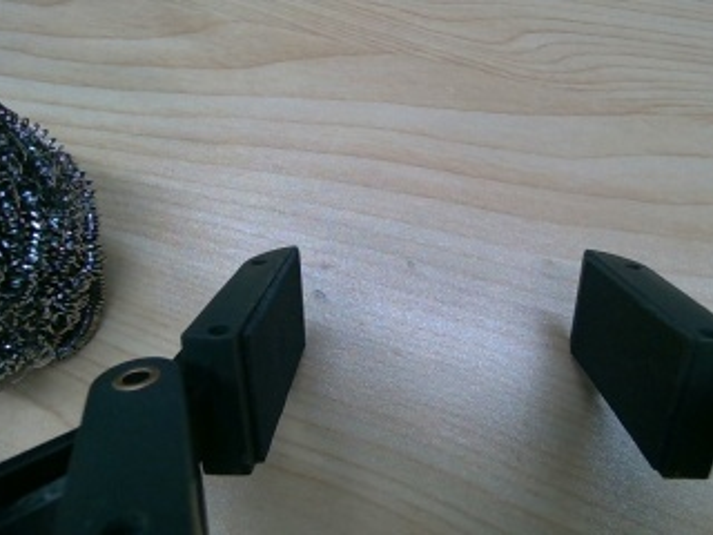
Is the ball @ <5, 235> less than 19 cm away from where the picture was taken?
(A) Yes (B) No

A

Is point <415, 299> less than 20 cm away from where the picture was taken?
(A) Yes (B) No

A

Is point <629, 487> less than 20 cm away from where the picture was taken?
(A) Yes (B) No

A

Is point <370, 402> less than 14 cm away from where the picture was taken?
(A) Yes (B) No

A

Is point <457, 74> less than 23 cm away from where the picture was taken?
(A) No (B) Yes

B

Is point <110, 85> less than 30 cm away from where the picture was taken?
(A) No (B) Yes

B

